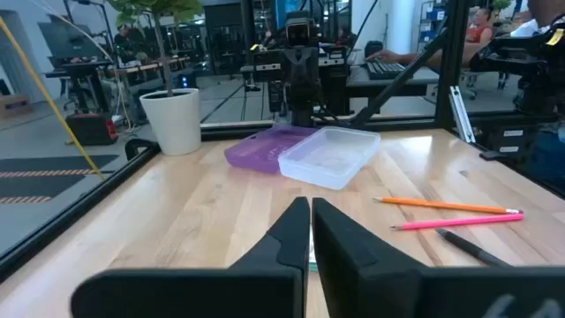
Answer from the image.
In this picture, how far from the camera is the surface at (332, 261)?
It's roughly 77 mm from the lens.

does the surface at (202, 237) sit closer to the lens than the surface at (184, 137) does
(Y/N)
Y.

What's the depth of the surface at (45, 292) in this frame?
Roughly 311 mm.

Ranking the surface at (463, 225) and the surface at (378, 65) by distance from the camera, which comes out farther?
the surface at (378, 65)

